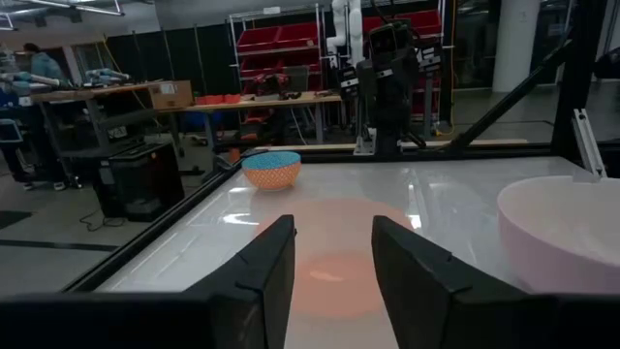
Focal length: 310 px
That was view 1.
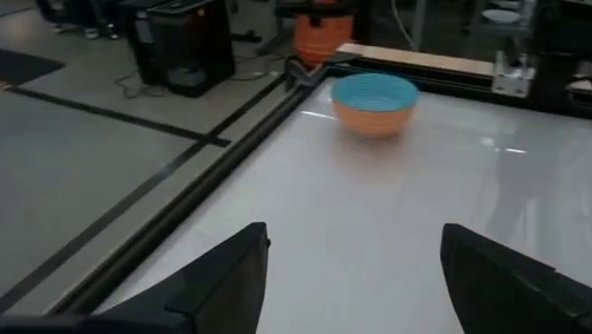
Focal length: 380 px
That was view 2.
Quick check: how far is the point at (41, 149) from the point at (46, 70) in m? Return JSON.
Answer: {"answer_m": 1.16}
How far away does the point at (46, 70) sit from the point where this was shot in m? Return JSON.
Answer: {"answer_m": 2.97}
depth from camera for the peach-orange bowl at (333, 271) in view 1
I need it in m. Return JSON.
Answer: {"answer_m": 0.38}
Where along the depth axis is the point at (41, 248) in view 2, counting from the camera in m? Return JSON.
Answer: {"answer_m": 1.55}
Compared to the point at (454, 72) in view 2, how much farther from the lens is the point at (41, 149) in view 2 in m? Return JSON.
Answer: {"answer_m": 1.47}
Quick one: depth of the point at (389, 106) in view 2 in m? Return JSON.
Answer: {"answer_m": 0.53}
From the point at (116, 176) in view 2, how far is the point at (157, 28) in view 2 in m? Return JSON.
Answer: {"answer_m": 0.98}
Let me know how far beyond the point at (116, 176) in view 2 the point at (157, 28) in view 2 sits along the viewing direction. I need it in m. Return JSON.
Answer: {"answer_m": 0.46}
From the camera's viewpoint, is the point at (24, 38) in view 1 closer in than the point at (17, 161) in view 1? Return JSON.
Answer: {"answer": false}
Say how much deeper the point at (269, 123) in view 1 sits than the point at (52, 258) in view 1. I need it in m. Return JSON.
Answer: {"answer_m": 0.93}
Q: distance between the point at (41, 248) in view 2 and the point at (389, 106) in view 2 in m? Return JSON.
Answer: {"answer_m": 1.56}
